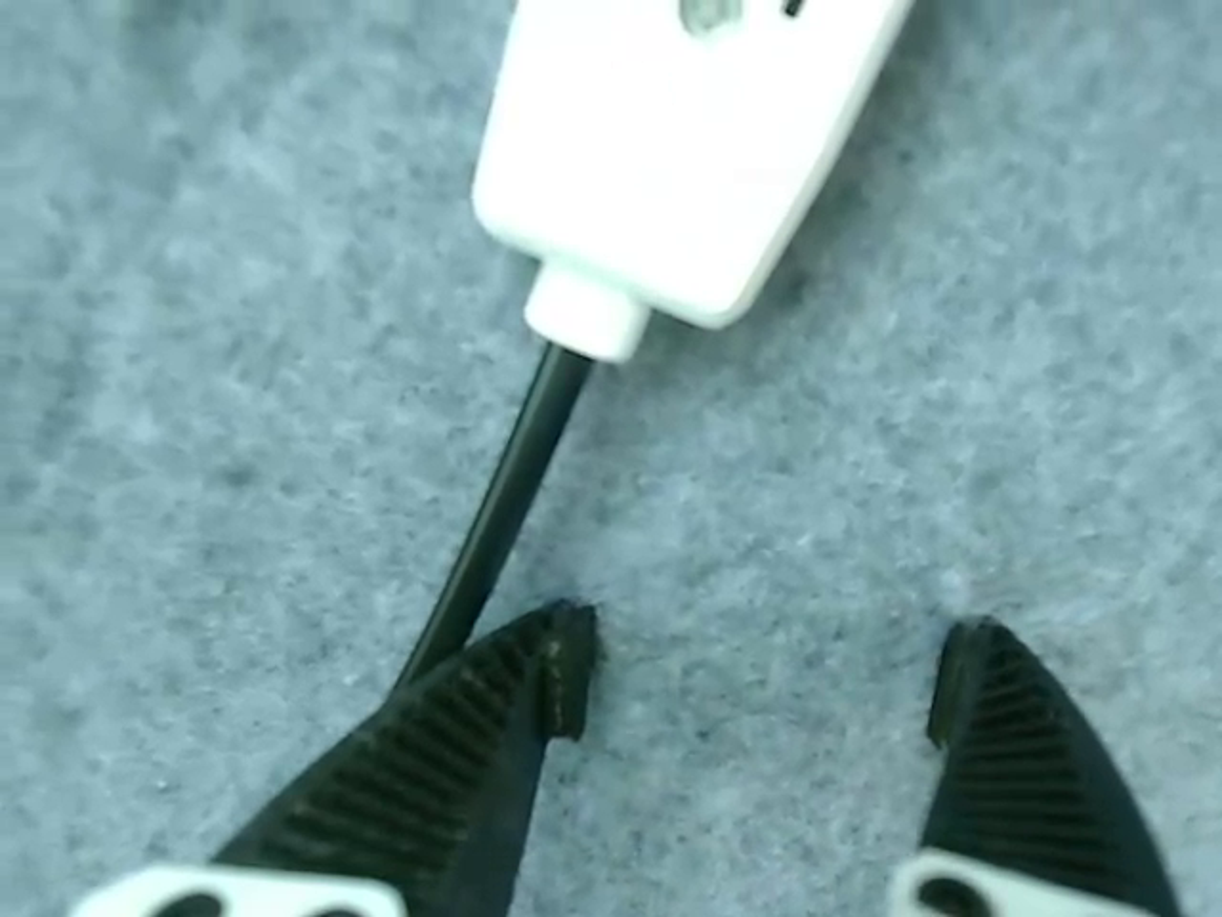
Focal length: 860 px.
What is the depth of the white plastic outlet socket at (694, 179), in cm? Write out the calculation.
Actual span: about 4.1 cm
Opposite edges: (476, 179), (823, 179)
Apparent span = 823 - 476 = 347 px
Depth = focal length * actual span / apparent span = 860 * 4.1 / 347 = 10.2 cm
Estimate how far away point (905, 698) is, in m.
0.151
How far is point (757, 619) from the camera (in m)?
0.148
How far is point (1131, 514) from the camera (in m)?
0.138
